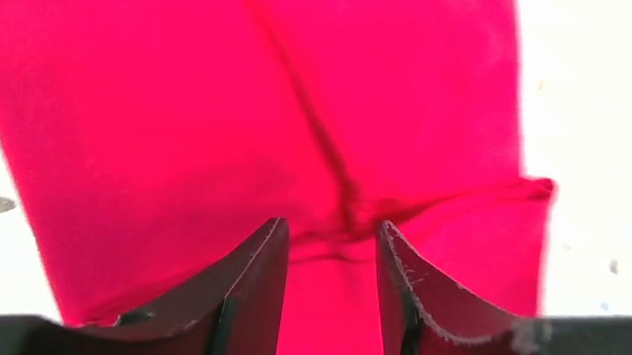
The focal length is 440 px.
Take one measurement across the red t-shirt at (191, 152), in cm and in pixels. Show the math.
Physical size ~ 22.6 cm
Edges: (6, 152), (520, 152)
Size in pixels = 520 - 6 = 514 px
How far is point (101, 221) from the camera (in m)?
0.16
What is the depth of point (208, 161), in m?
0.17
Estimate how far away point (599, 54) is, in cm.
26.1
